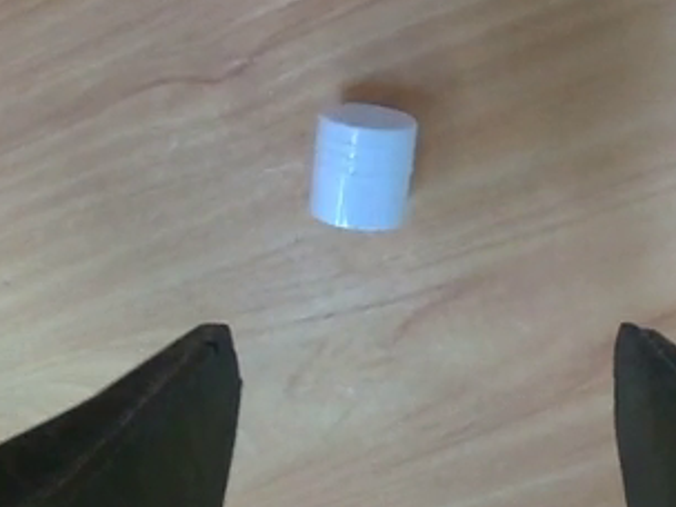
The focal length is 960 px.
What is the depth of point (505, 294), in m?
0.21
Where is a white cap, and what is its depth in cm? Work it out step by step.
Location: (365, 132)
Edge pixels: (354, 230), (370, 106)
Span in pixels = sqrt((370 - 354)^2 + (230 - 106)^2) = 125 px
True span: about 2.4 cm
Distance from the camera = focal length * true span / span in pixels = 960 * 2.4 / 125 = 18.4 cm
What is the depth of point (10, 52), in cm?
20.5
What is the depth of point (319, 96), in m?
0.20
